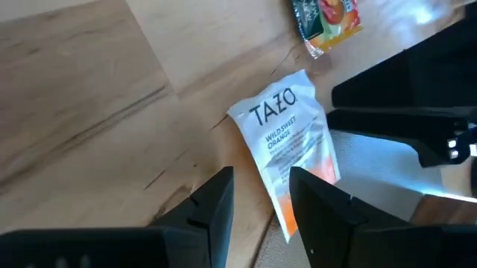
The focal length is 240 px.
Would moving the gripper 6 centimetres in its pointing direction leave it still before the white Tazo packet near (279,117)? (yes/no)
no
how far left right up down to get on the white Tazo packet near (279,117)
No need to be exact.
1 centimetre to the right and 2 centimetres up should do it.
